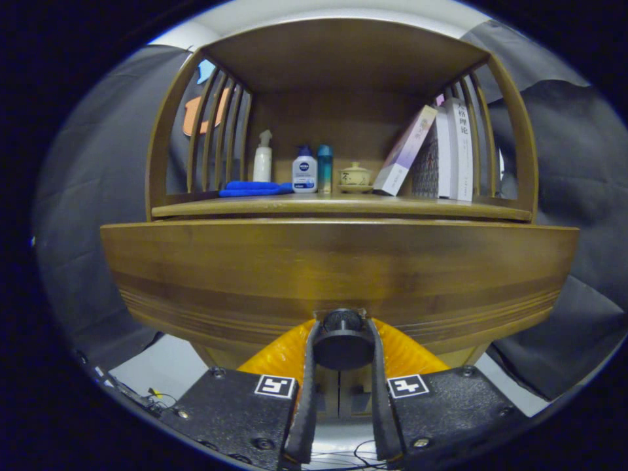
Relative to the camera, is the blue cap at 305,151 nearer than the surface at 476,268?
No.

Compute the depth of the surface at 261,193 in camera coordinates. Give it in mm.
417

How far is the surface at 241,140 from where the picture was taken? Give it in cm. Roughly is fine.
51

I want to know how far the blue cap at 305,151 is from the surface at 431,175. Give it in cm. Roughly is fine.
31

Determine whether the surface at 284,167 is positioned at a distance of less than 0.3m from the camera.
No.

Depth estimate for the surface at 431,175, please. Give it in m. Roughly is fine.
0.39

